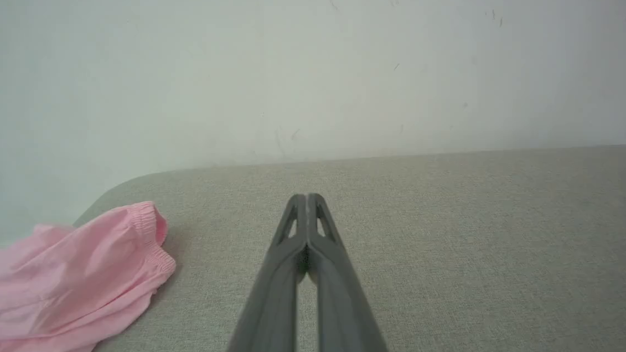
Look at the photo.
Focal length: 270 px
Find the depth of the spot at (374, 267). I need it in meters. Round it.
0.26m.

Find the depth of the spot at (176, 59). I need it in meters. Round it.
0.48m.

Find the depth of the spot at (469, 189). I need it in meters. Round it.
0.36m.

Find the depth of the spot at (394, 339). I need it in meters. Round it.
0.21m.

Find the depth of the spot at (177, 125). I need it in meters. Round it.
0.56m.

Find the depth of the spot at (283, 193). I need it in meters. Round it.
0.37m.

